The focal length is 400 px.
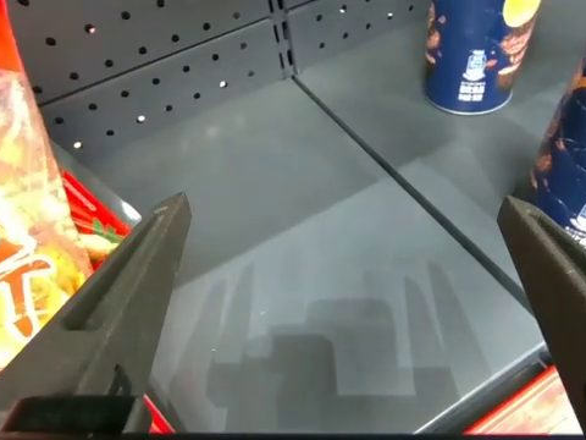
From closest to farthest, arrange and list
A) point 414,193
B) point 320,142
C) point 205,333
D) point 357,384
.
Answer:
point 357,384, point 205,333, point 414,193, point 320,142

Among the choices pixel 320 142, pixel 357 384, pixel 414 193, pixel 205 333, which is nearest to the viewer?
pixel 357 384

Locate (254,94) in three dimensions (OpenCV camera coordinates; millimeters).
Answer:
(-32, -106, 345)

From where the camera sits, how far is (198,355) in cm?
21.2

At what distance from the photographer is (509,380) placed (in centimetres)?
18.1

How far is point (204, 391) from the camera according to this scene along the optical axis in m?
0.200

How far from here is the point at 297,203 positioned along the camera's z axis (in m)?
0.265

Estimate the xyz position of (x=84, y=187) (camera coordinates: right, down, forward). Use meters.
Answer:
(-0.121, -0.019, 0.242)

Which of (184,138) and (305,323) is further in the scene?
(184,138)

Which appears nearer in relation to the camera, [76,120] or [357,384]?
[357,384]

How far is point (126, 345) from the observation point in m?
0.087

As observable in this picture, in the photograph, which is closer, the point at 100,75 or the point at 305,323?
the point at 305,323

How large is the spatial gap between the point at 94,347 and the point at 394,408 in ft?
0.483

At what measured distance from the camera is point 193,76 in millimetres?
321

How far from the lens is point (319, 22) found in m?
0.338

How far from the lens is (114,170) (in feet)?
1.027

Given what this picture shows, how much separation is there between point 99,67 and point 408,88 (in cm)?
23.1

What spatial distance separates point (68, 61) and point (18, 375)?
267 mm

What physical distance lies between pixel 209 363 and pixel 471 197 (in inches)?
7.20

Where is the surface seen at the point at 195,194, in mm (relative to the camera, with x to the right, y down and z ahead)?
(-67, -17, 283)

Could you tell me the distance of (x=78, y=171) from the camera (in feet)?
0.811

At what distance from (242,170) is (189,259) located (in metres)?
0.078

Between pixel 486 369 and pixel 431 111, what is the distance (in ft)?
0.633
